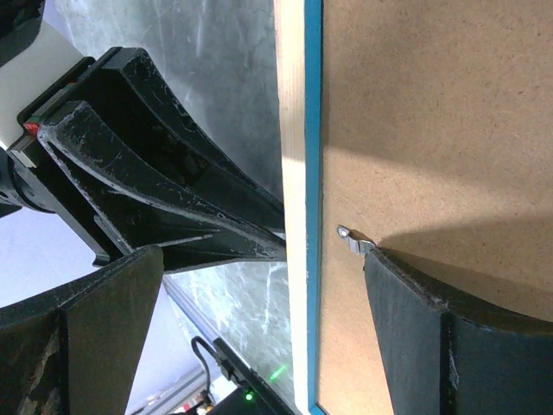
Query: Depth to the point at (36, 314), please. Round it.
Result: 8 centimetres
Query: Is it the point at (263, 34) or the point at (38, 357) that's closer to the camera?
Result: the point at (38, 357)
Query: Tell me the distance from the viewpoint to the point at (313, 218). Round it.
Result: 17 centimetres
